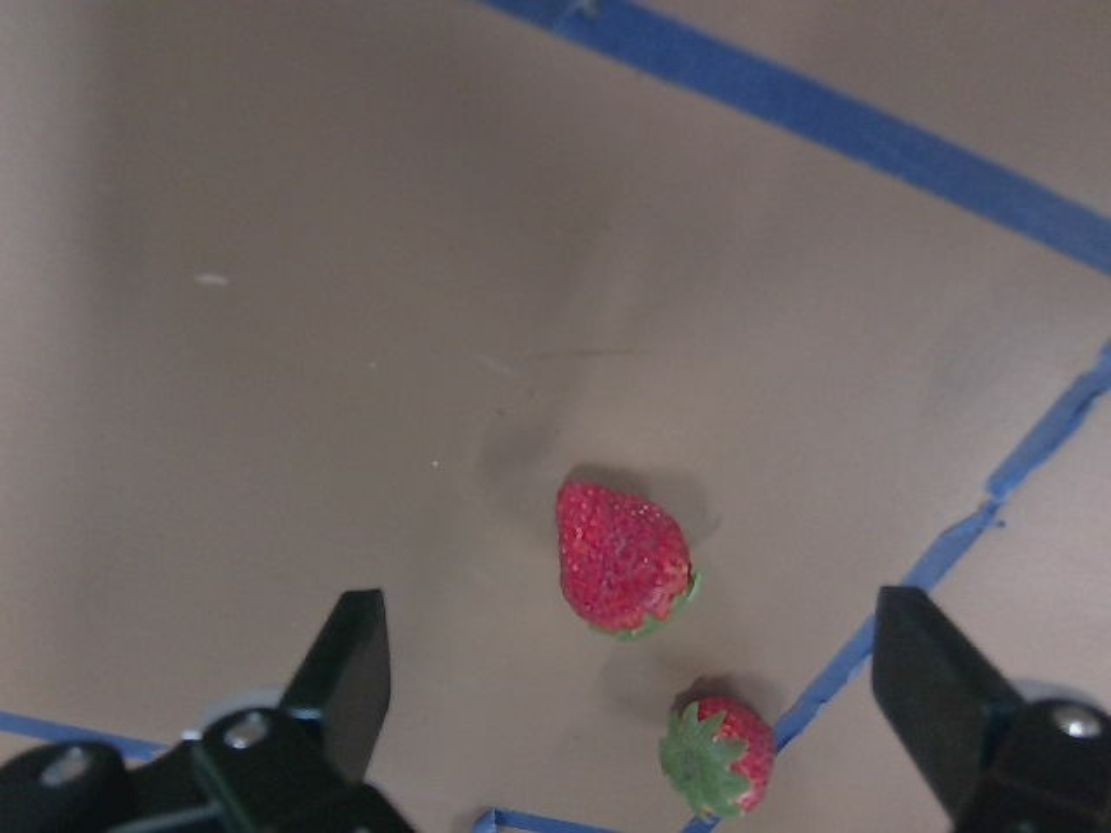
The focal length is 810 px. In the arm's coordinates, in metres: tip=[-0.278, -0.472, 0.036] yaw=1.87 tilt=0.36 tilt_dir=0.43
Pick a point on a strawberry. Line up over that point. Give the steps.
Strawberry: at (627, 577)
Spot straight below the gripper: (616, 527)
Error right in the picture ≈ 0.002 m
Error up in the picture ≈ -0.007 m
Picture right, in the arm's axes = (cos(yaw), sin(yaw)) = (cos(1.87), sin(1.87)) = (-0.295, 0.956)
Picture up, in the arm's axes = (-sin(yaw), cos(yaw)) = (-0.956, -0.295)
Move = error right · picture right + error up · picture up = 0.002 · (-0.295, 0.956) + (-0.007) · (-0.956, -0.295) = (0.006, 0.004) m
Goal = tip + move = (-0.278, -0.472) + (0.006, 0.004) = (-0.272, -0.468) m
Distance to move = √(0.006² + 0.004²) = 0.007 m
Lined up before the move (within 0.02 m)? 0.007 < 0.02, so yes
